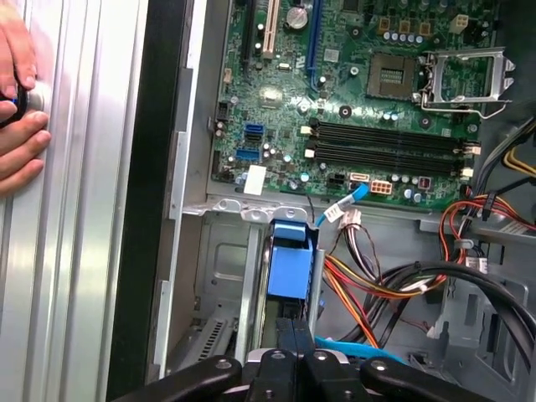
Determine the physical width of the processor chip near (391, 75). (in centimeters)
4.0 cm
